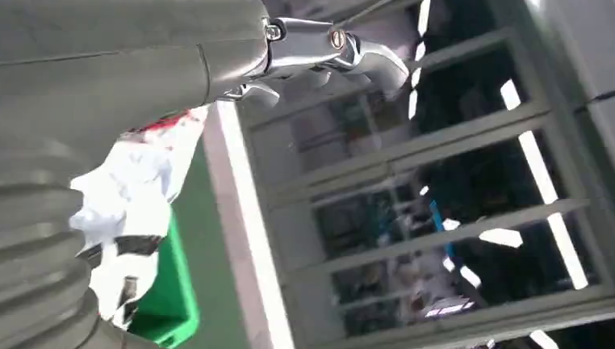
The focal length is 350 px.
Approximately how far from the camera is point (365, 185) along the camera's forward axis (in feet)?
8.900

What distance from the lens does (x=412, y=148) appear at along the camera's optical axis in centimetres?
263.6

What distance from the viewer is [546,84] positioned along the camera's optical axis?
240.2cm

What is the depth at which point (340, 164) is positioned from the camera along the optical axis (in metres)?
2.765

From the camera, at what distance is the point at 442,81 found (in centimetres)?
265.0

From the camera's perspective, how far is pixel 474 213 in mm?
2515

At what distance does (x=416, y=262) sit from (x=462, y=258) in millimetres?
328

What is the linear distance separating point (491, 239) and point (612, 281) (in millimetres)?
743

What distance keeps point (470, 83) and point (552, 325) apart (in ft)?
5.825

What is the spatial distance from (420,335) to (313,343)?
809mm

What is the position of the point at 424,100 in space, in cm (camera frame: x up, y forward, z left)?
(57.8, 266.8, -91.2)

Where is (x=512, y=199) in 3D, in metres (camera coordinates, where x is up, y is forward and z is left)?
(-0.179, 2.453, -1.496)

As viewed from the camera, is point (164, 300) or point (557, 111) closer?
point (164, 300)

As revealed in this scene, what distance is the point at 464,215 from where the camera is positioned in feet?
8.305

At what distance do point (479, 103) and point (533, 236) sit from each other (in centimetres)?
104.9

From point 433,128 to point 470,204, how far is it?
2.111 ft

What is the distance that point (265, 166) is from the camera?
289.7cm

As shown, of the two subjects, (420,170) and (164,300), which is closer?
(164,300)

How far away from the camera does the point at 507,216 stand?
2426 millimetres

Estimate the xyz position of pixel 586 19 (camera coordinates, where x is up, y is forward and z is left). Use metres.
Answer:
(0.997, 2.140, -1.796)
